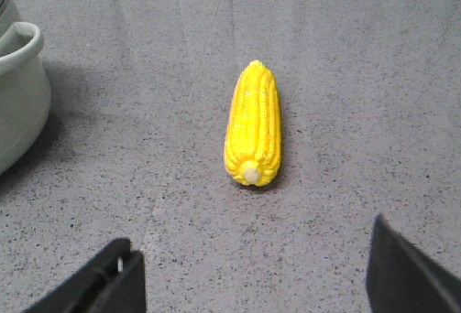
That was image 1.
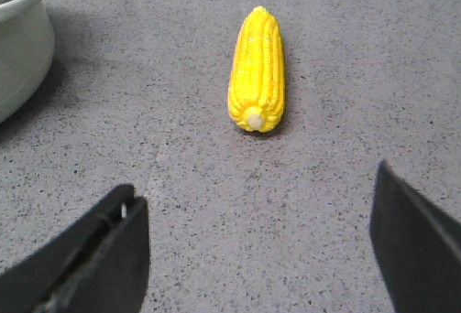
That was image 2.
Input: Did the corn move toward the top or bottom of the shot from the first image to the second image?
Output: Top
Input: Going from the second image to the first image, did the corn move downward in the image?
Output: Yes
